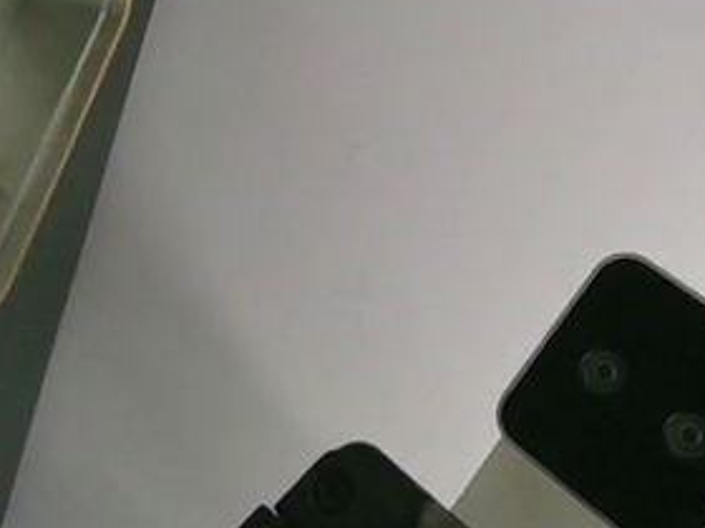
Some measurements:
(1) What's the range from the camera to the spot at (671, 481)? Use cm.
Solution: about 17.0 cm
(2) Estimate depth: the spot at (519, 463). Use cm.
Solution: about 18.6 cm
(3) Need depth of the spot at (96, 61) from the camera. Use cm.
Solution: about 48.0 cm
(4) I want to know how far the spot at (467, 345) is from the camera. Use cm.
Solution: about 74.6 cm
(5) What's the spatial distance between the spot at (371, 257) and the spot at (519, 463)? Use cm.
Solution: about 56.7 cm
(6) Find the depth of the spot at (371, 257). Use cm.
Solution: about 75.1 cm
